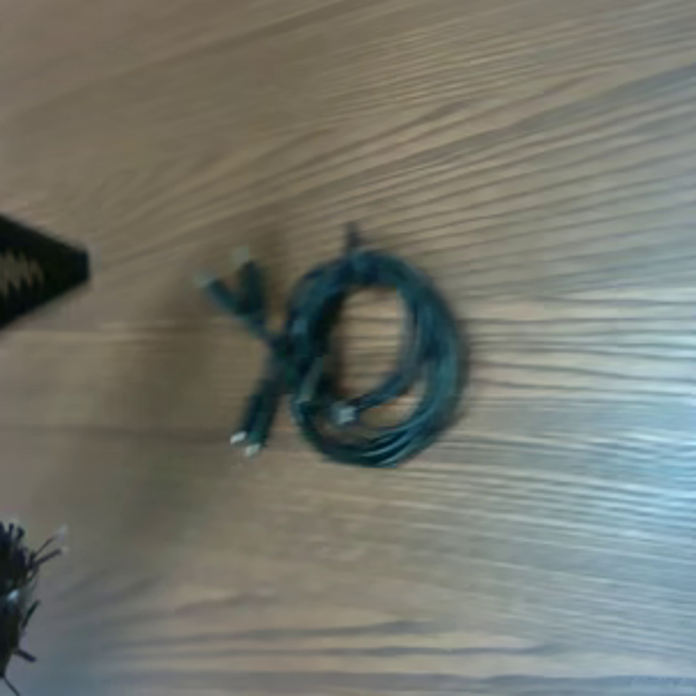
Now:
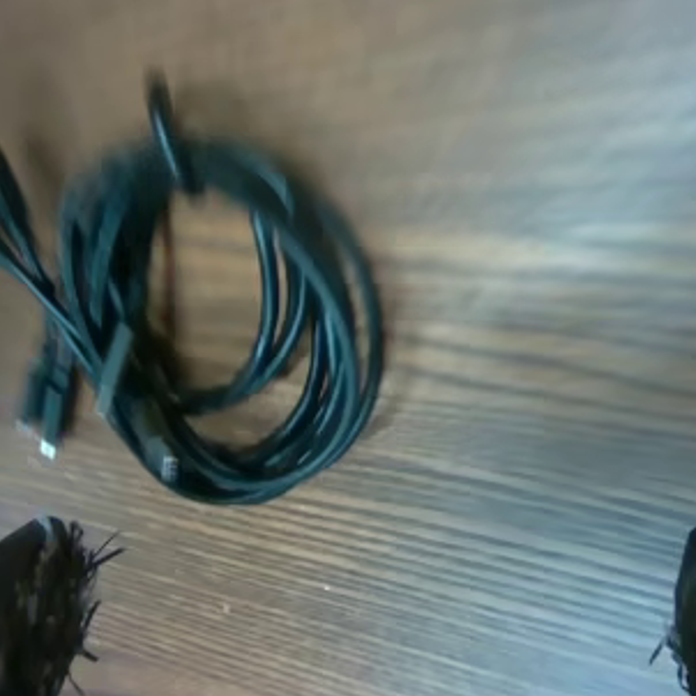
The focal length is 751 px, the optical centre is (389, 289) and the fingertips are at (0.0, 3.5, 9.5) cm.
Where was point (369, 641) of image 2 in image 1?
[452, 559]
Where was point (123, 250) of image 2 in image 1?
[319, 319]
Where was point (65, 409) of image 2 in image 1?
[266, 424]
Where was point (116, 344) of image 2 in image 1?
[312, 369]
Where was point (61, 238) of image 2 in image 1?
[283, 318]
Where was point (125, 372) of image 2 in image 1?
[316, 385]
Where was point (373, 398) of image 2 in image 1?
[458, 400]
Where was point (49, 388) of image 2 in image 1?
[259, 411]
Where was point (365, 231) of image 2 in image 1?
[457, 305]
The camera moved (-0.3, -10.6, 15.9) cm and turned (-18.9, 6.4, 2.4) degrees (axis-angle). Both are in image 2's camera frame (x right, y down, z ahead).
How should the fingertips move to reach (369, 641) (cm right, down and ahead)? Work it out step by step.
Same point in image 1: (452, 559)
Lens distortion: small
Without the rotation = (452, 559) rotated by (18.9, -6.4, -2.4) degrees = (372, 299)
Shift in y = 299 - 641 = -342 px
Pixels from centre = 299 - 289 = 10 px
Depth = (focal length * move down - pixels from centre * move ahead) / shift = (751 * (-10.6) - 10 * 15.9) / (-342) = (-7960.6 - 159) / (-342) = -8119.6 / (-342) = 23.7 cm
Right of the camera = (x - centre x) * depth / focal length = (369 - 389) * 23.7 / 751 = -0.6 cm
Down from the camera = (y - centre y) * depth / focal length = (641 - 289) * 23.7 / 751 = 11.1 cm
From the fingertips = (right, down, depth) - fingertips = (-0.6, 11.1, 23.7) - (0.0, 3.5, 9.5) = (-0.6, 7.6, 14.2) cm
If I closed now, would that point be between the fingertips? no
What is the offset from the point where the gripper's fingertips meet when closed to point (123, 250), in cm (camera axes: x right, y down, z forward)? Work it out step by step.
Same point in image 1: (319, 319)
Lens distortion: small
Without the rotation = (319, 319) rotated by (18.9, -6.4, -2.4) degrees = (223, 68)
Shift in y = 68 - 250 = -182 px
Pixels from centre = 68 - 289 = -221 px
Depth = (focal length * move down - pixels from centre * move ahead) / shift = (751 * (-10.6) - (-221) * 15.9) / (-182) = (-7960.6 - (-3513.9)) / (-182) = -4446.7 / (-182) = 24.4 cm
Right of the camera = (x - centre x) * depth / focal length = (123 - 389) * 24.4 / 751 = -8.6 cm
Down from the camera = (y - centre y) * depth / focal length = (250 - 289) * 24.4 / 751 = -1.3 cm
From the fingertips = (right, down, depth) - fingertips = (-8.6, -1.3, 24.4) - (0.0, 3.5, 9.5) = (-8.6, -4.8, 14.9) cm
If I closed now, would that point be between the fingertips? no
